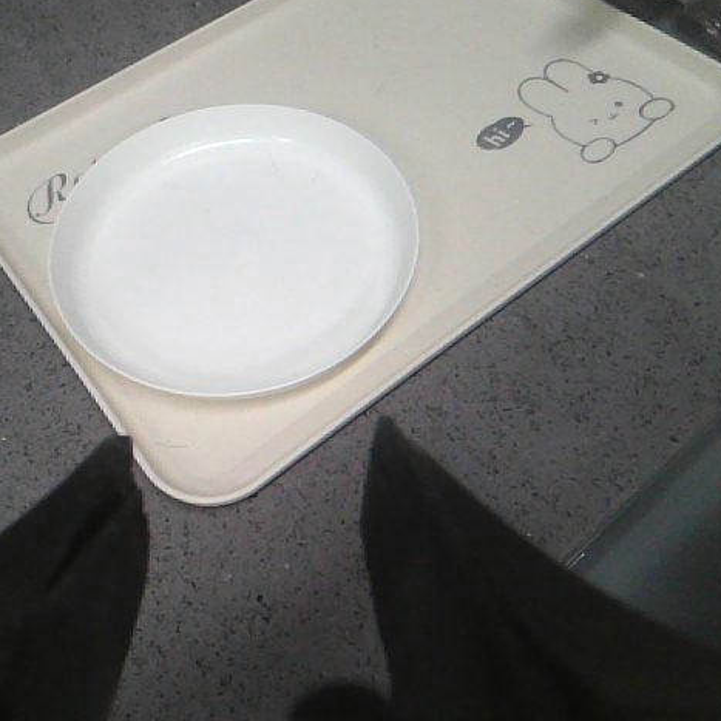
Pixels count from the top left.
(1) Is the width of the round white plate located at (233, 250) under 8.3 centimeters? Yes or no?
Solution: no
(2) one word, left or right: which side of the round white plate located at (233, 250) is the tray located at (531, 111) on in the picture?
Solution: right
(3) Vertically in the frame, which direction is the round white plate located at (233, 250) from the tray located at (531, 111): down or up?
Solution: down
